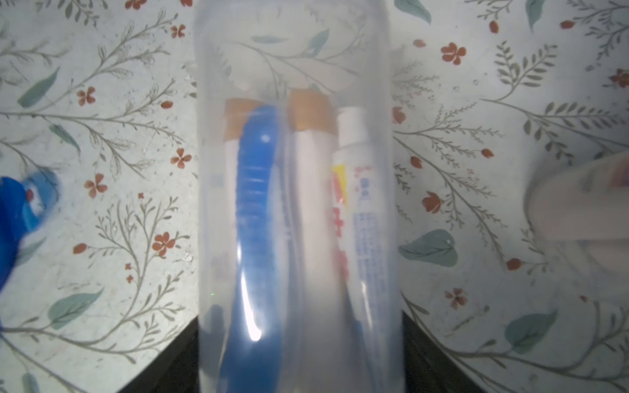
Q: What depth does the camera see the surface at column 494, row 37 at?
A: 155 mm
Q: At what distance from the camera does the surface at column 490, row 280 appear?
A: 123 mm
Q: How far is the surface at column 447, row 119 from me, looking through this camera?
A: 143 mm
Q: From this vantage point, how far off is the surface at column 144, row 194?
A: 136 mm
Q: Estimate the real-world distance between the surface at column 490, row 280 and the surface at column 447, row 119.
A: 93 mm
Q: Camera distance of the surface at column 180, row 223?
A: 132 mm
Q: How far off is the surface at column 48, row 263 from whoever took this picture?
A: 129 mm
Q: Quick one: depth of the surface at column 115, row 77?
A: 154 mm
